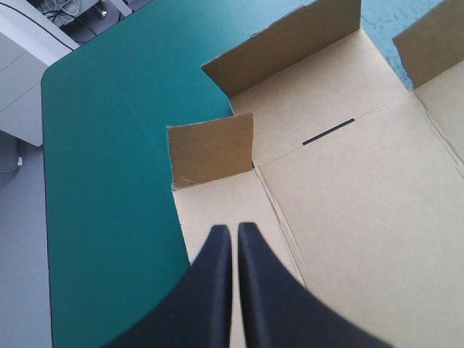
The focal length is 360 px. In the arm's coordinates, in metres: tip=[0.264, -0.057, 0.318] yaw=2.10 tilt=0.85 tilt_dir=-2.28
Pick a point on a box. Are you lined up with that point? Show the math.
Box: at (341, 159)
Going straight down, the gripper lands at: (327, 293)
Offset right in the image ≈ 0.033 m
Offset up in the image ≈ 0.131 m
Image right, in the arm's axes = (cos(yaw), sin(yaw)) = (cos(2.10), sin(2.10)) = (-0.505, 0.863)
Image up, in the arm's axes = (-sin(yaw), cos(yaw)) = (-0.863, -0.505)
Move = offset right * image right + offset up * image up = 0.033 * (-0.505, 0.863) + 0.131 * (-0.863, -0.505) = (-0.130, -0.038) m
New position = tip + move = (0.264, -0.057) + (-0.130, -0.038) = (0.134, -0.095) m
Distance to move = sqrt((-0.130)^2 + (-0.038)^2) = 0.135 m
Lined up (within 0.02 m)? 0.135 >= 0.02, so no
